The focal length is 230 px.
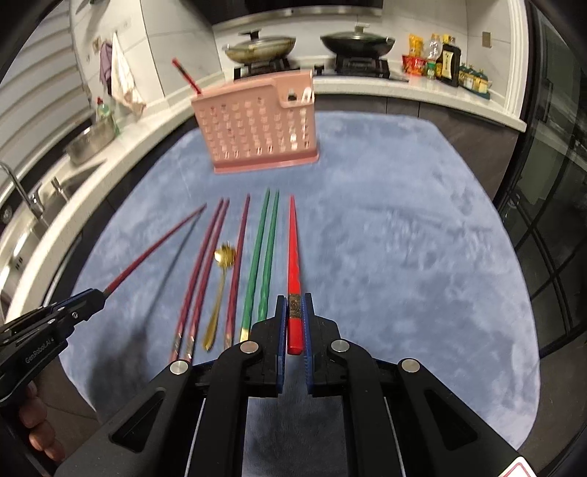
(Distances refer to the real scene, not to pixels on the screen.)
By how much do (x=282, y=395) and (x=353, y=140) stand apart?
0.420m

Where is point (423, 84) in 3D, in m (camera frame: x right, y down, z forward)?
(0.485, -0.612, 0.594)

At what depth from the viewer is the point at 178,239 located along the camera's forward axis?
28.5 centimetres

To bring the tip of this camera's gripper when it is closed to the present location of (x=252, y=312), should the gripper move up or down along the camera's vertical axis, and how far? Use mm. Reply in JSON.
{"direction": "down", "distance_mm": 27}

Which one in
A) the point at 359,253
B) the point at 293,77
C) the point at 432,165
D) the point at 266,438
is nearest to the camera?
the point at 266,438

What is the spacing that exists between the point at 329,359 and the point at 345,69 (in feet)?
3.326

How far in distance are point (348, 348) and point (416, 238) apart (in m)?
0.208

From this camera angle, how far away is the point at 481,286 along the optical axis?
0.611ft

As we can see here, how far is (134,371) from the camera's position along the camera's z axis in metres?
0.175

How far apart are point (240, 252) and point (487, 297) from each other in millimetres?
287

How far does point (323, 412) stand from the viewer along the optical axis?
146mm

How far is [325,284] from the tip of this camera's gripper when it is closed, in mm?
95

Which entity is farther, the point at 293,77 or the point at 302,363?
the point at 293,77

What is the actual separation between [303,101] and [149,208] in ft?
1.038

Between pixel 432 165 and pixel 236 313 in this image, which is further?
pixel 432 165

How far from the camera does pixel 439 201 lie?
10.68 inches

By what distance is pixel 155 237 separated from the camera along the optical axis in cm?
29.6

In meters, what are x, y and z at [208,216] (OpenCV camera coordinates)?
(-0.122, -0.043, 0.304)

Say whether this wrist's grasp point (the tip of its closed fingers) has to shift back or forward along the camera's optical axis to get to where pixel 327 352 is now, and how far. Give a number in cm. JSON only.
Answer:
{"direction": "back", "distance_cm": 5.2}

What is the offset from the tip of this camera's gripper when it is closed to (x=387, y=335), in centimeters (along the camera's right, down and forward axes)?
(8.0, 4.2, 5.0)

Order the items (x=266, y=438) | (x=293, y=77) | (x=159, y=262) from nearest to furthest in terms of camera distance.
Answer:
(x=266, y=438), (x=159, y=262), (x=293, y=77)

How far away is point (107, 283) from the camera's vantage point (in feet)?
0.833

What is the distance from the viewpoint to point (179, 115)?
0.593 metres

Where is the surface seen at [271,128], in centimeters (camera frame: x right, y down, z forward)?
(-3.6, -17.7, 30.7)

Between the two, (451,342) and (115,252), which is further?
(115,252)

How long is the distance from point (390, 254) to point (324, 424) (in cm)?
18.0

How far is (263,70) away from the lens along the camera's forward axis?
780mm
